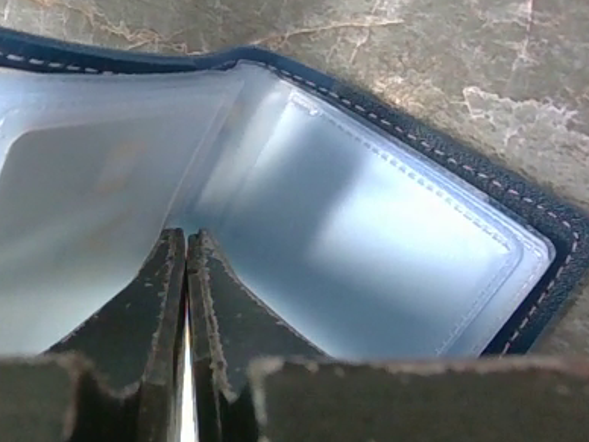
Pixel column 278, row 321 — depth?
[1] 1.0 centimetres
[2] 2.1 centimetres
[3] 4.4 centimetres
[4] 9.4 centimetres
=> [4] 9.4 centimetres
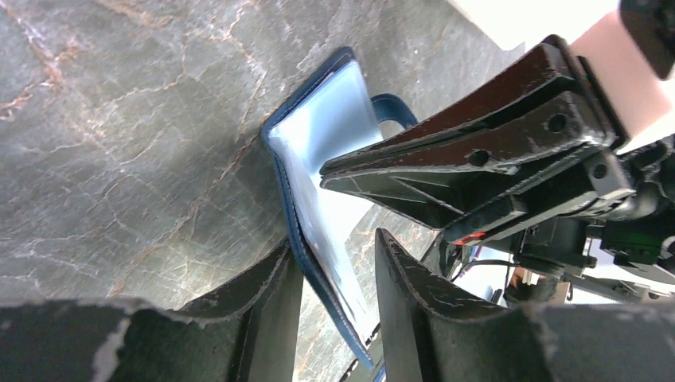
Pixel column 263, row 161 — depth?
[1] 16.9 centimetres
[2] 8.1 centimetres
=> [1] 16.9 centimetres
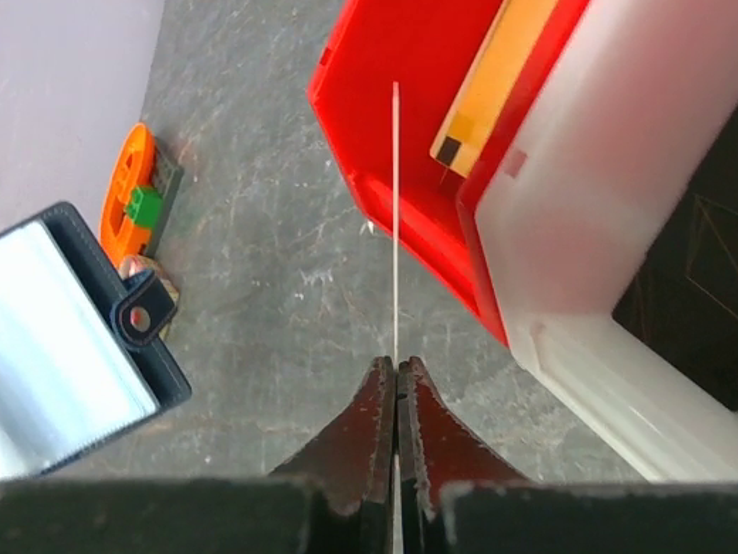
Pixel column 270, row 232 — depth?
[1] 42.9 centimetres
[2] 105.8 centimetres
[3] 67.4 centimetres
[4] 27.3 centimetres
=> [1] 42.9 centimetres
